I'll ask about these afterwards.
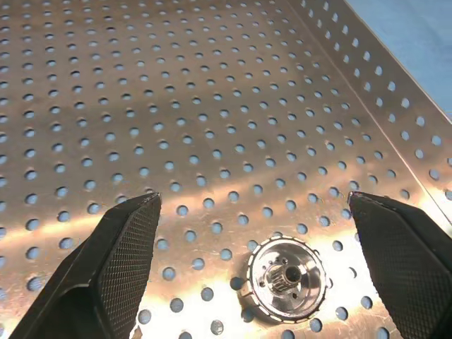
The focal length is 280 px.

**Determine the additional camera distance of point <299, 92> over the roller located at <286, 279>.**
10.4 centimeters

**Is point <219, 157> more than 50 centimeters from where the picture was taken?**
No

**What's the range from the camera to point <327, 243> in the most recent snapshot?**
19.1 centimeters

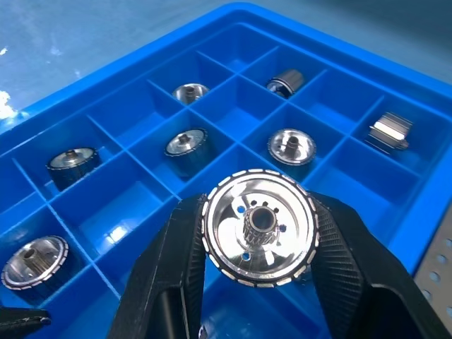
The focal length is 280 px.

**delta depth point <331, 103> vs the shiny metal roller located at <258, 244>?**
14.5 centimeters

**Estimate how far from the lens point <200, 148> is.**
19.5 centimeters

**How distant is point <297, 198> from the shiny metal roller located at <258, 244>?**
1.9 centimeters

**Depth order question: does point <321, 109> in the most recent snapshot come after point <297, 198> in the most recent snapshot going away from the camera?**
Yes

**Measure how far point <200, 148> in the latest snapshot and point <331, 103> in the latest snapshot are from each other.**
11.6 centimeters

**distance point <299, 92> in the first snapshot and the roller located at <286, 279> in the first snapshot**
17.5 centimeters

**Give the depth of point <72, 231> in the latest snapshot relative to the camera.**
15.9 centimeters

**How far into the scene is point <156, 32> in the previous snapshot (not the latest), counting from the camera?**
28.2 centimeters

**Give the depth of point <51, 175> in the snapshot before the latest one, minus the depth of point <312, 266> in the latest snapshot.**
10.9 centimeters

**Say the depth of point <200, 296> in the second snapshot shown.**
7.4 centimeters

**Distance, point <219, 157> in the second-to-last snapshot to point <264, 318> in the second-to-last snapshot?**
11.4 centimeters

